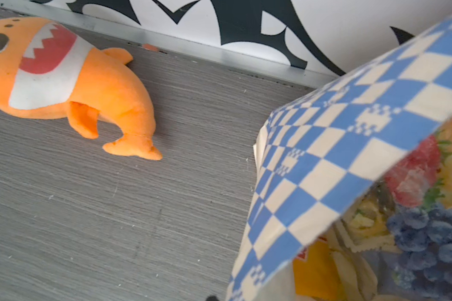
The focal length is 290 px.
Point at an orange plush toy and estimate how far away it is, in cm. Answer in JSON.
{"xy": [43, 74], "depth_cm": 29.2}
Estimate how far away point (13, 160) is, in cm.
37.9
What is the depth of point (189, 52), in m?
0.41
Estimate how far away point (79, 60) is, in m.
0.31
